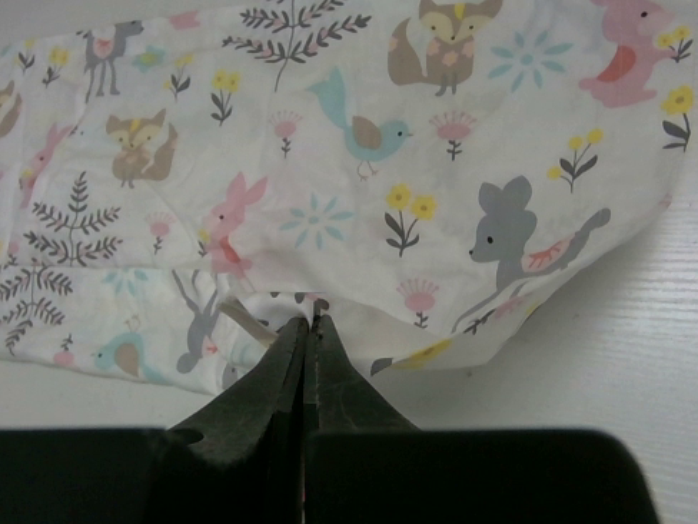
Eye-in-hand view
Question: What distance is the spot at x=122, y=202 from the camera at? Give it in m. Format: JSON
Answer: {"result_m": 0.393}

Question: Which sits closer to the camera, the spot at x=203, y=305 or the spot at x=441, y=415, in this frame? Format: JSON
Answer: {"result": "spot at x=441, y=415"}

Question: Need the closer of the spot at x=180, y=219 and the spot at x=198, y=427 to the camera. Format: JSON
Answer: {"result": "spot at x=198, y=427"}

